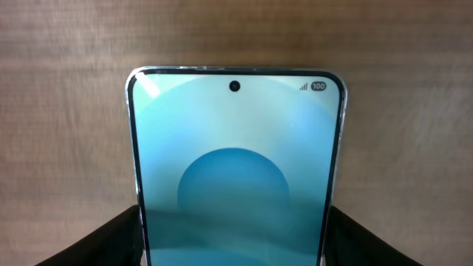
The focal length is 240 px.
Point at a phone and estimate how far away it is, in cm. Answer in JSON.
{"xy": [235, 126], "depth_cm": 7.9}
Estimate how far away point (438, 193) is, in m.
0.096
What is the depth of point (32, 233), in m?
0.103
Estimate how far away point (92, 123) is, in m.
0.089
